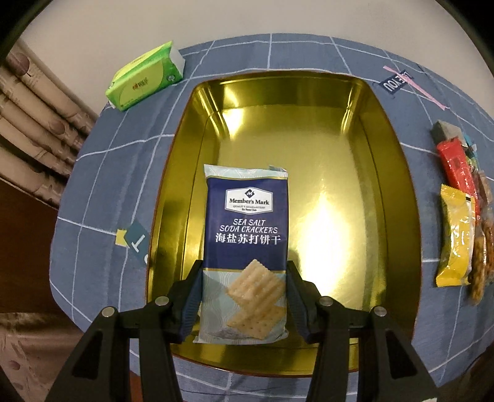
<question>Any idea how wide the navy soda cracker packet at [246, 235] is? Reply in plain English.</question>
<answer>The estimated width of the navy soda cracker packet at [246, 235] is 4.9cm.</answer>
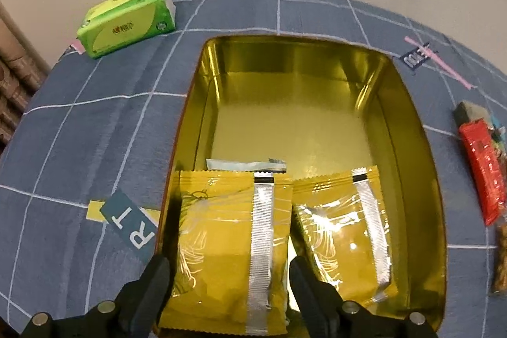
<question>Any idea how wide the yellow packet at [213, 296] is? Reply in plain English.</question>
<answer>The estimated width of the yellow packet at [213, 296] is 6.2cm.</answer>
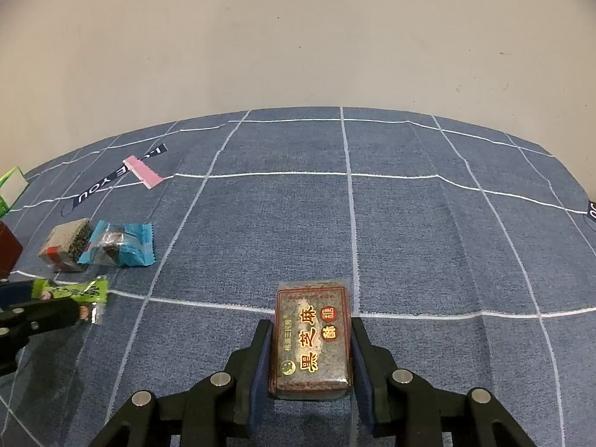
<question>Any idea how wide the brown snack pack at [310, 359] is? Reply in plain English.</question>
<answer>The estimated width of the brown snack pack at [310, 359] is 3.1cm.</answer>
